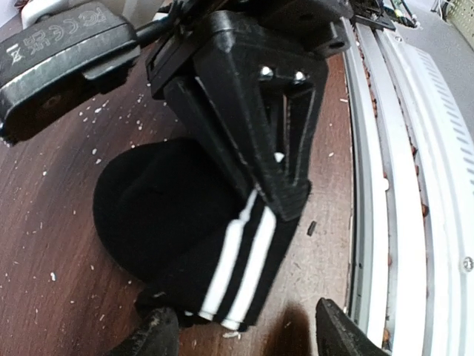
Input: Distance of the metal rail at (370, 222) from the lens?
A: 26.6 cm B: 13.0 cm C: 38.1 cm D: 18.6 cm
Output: B
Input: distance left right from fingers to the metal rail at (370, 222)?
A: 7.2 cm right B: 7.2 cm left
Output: A
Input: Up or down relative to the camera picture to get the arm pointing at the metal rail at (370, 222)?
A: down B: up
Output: B
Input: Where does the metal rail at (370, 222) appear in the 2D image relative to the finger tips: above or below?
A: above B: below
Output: A
